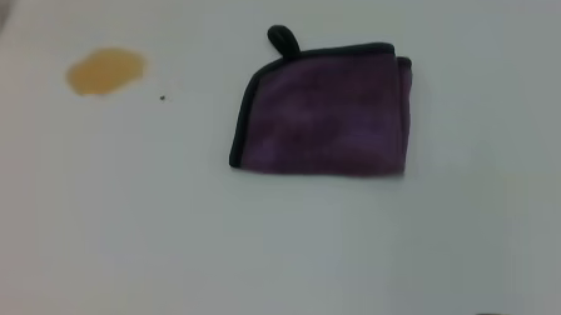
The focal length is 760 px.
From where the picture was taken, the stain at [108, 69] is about 0.616 metres away.
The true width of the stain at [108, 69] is 0.059 metres.
